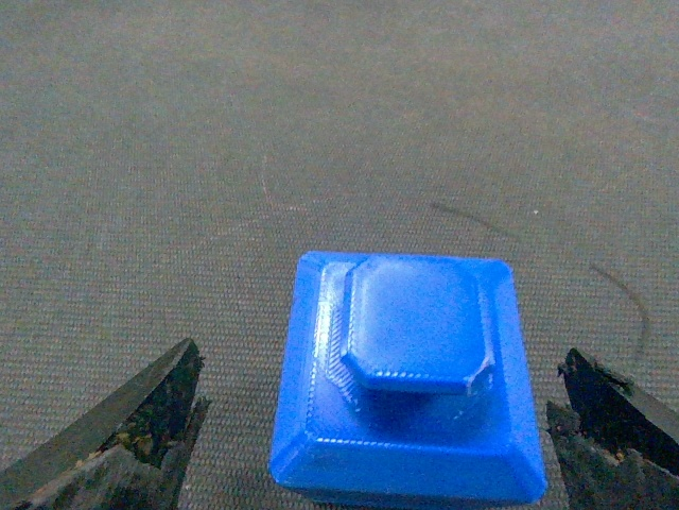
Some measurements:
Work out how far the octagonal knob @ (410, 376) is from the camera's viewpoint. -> I'd say 6.1 cm.
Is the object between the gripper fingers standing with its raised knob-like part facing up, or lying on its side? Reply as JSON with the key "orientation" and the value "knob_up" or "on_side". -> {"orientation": "knob_up"}
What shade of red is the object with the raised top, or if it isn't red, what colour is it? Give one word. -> Blue
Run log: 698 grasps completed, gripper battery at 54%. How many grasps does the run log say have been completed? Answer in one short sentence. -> The log says 698 grasps have been completed.
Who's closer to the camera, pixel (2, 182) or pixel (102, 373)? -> Looks like pixel (102, 373).
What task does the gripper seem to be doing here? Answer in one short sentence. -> The gripper seems to be lining up to grasp a blue object from a grey surface.
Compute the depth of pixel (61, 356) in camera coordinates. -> It's roughly 15.3 cm from the lens.
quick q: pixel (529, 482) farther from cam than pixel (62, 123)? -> no
